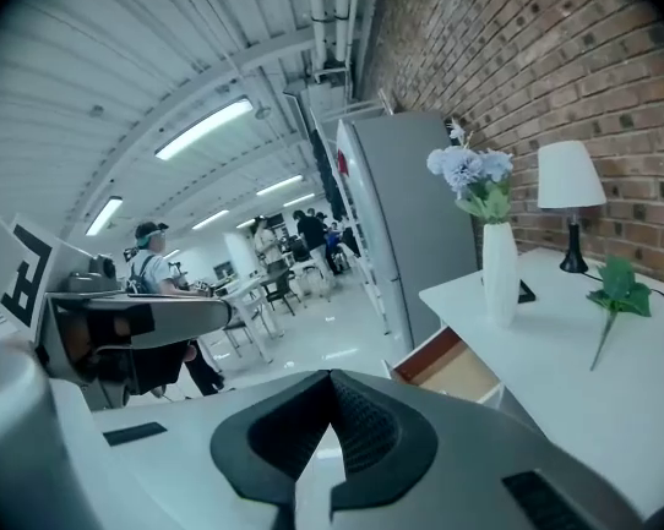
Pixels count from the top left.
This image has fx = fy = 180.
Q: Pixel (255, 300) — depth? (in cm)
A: I'd say 201.2 centimeters.
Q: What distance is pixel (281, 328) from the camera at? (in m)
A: 2.439 meters, roughly.
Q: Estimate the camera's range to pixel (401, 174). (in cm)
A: Approximately 84.1 centimeters.
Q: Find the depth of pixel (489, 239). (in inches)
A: That's 11.4 inches.
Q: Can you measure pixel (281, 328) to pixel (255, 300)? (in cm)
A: approx 66.5 centimeters
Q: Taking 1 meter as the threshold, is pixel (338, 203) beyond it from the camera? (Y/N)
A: Y
